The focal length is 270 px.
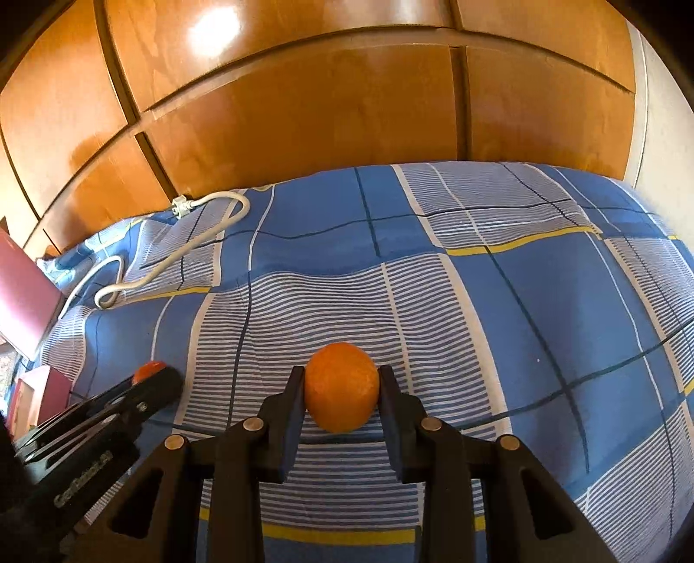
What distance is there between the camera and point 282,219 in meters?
0.216

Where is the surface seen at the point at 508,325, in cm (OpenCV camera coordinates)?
(8.8, 1.2, 12.0)

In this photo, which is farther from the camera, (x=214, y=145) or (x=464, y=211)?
(x=214, y=145)

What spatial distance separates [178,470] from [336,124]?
31.0cm

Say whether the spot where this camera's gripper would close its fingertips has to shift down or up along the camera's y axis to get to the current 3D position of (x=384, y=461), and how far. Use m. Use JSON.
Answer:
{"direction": "down", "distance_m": 0.030}

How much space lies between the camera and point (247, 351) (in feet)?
0.479

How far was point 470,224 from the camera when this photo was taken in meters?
0.175

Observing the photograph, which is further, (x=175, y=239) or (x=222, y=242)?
(x=175, y=239)

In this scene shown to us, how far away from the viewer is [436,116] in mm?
231

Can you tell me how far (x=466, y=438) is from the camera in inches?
2.78

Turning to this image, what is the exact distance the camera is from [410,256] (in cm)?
16.6

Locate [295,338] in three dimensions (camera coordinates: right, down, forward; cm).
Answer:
(-2.5, 2.0, 14.5)

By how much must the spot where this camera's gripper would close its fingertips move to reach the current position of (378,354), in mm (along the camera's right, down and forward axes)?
(17, -11, 0)

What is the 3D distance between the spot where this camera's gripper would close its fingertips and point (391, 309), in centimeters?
4.5

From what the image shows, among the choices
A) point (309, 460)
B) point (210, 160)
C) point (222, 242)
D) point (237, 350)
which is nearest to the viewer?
point (309, 460)

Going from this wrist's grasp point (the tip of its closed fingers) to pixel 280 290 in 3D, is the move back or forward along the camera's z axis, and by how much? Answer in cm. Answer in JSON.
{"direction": "forward", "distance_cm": 3.6}

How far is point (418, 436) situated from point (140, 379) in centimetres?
14.6

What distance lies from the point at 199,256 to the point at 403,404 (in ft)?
0.661

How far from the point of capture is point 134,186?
0.267 m

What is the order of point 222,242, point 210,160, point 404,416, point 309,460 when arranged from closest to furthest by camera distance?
1. point 404,416
2. point 309,460
3. point 222,242
4. point 210,160

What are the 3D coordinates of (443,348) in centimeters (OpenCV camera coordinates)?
(5.0, 2.3, 12.2)

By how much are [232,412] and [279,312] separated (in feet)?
0.212

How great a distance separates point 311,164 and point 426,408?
0.279 m

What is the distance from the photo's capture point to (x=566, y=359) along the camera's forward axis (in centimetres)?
9.5

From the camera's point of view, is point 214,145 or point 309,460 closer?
point 309,460

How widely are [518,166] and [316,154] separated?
23.6 cm

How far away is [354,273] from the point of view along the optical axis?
16.7cm
